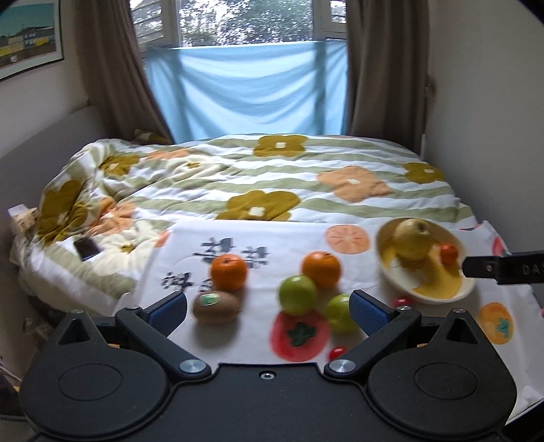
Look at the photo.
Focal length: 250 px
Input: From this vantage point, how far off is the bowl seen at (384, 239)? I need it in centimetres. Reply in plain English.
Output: It's 41.6 cm away.
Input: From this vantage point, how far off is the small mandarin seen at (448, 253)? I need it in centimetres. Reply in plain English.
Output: It's 35.8 cm away.
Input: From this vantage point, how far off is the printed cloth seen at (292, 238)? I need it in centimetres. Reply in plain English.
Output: It's 45.8 cm away.
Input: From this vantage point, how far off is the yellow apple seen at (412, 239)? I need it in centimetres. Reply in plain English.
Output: It's 35.8 cm away.
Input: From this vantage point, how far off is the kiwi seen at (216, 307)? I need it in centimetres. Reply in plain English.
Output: It's 31.1 cm away.
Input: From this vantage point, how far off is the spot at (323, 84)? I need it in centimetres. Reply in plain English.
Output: It's 139.3 cm away.
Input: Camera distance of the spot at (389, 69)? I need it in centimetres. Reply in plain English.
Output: It's roughly 110.6 cm from the lens.
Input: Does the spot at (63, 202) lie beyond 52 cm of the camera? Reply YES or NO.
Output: YES
